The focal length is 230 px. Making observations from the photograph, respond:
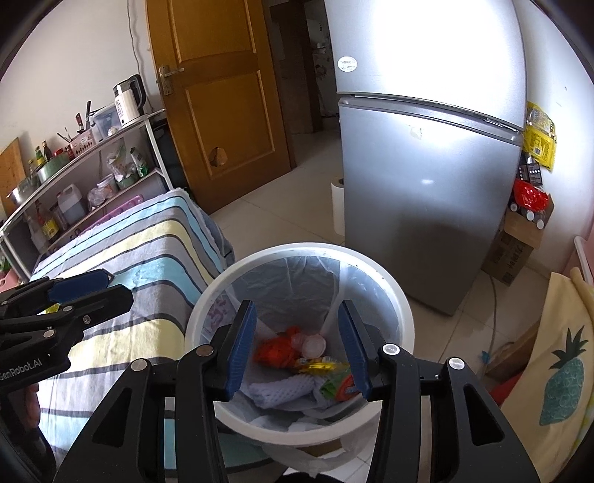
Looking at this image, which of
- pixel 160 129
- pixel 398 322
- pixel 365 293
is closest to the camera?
pixel 398 322

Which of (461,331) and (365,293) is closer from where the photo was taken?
(365,293)

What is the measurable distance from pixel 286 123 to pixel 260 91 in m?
0.335

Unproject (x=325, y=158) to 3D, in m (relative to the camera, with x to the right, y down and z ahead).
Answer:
(0.260, -0.789, 1.865)

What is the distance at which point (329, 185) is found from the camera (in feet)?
4.758

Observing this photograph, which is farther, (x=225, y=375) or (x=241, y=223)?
(x=241, y=223)

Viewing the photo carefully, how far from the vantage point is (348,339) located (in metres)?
0.095

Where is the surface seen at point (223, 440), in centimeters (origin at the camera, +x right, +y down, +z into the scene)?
(-7.6, 20.2, 17.1)

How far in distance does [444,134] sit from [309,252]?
0.388 meters

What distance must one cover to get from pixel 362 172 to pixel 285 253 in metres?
0.417

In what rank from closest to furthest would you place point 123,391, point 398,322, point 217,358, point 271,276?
point 123,391 → point 217,358 → point 398,322 → point 271,276

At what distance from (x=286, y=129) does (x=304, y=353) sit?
62.47 inches

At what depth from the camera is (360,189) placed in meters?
0.640

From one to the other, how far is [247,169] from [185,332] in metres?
1.391

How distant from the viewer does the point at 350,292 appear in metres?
0.295

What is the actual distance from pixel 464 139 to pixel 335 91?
322.1 cm

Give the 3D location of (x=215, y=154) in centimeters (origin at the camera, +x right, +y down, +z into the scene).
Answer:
(-48.2, -58.0, 124.2)

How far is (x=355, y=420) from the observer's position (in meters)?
0.139

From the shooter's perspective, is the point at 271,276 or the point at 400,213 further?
the point at 400,213

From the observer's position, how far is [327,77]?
255.4cm

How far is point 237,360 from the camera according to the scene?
0.258ft

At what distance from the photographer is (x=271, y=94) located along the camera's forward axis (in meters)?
1.283

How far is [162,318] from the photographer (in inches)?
7.71
